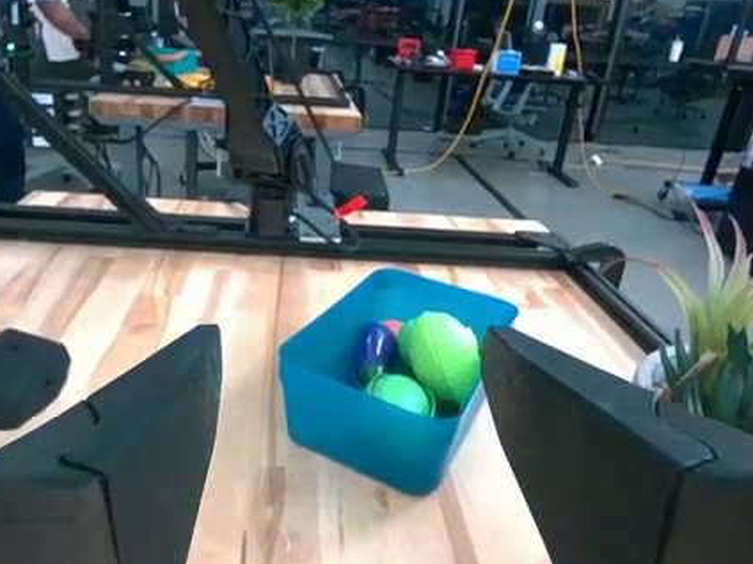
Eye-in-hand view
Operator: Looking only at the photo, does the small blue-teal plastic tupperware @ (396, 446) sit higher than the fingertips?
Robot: No.
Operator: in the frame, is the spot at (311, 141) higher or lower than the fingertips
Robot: Higher.
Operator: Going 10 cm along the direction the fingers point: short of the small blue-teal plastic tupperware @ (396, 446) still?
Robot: Yes.
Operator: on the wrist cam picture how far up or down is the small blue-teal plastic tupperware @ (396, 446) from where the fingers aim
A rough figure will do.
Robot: 18 cm down.
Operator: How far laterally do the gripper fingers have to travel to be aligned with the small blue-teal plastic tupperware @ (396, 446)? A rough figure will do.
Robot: 4 cm right.
